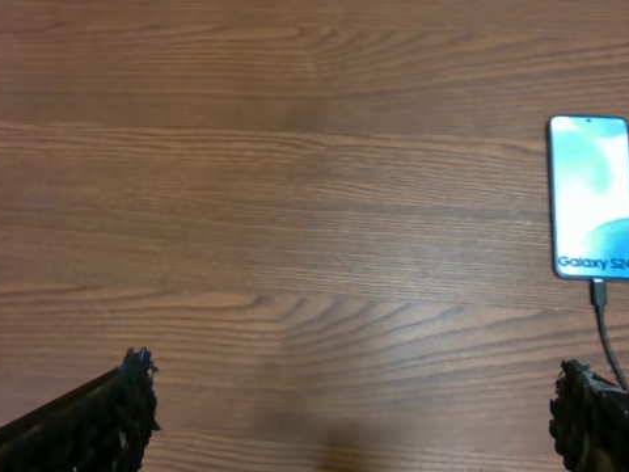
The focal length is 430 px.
The fingertips would draw even with the phone after a forward move of 30.5 cm.
Relative to the gripper, the phone is on the right.
